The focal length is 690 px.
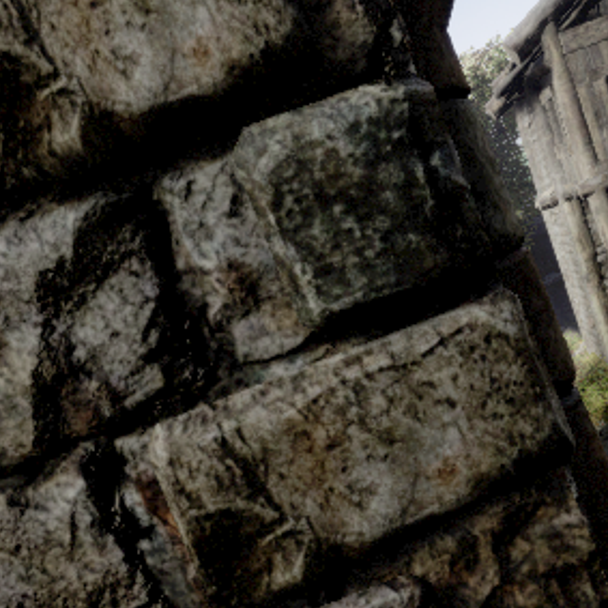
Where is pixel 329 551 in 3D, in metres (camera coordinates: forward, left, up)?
(1.97, -0.09, -0.69)

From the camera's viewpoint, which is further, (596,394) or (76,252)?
(596,394)

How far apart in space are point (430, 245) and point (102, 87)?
950 millimetres

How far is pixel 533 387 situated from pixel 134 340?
3.72 ft

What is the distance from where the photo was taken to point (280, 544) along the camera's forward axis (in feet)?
6.47

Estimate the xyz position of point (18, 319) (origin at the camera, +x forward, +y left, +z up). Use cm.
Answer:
(206, 74, -4)

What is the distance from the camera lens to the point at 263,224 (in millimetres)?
1961

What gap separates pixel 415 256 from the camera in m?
1.89

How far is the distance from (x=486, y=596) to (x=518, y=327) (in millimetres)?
818

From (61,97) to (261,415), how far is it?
0.98 metres

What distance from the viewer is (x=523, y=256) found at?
8.80 ft

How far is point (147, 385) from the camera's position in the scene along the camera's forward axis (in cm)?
204

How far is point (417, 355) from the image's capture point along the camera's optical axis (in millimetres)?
1931

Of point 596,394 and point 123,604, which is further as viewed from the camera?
point 596,394

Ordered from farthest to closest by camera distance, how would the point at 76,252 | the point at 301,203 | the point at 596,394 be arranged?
the point at 596,394, the point at 76,252, the point at 301,203

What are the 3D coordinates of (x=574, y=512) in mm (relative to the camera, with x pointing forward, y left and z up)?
(1969, -823, -634)

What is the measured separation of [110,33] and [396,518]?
1.52m

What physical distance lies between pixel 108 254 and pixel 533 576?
5.07 feet

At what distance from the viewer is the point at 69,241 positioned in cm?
203

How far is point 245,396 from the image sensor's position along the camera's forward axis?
2005 mm

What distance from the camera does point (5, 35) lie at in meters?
1.93

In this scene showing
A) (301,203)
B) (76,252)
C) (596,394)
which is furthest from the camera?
(596,394)
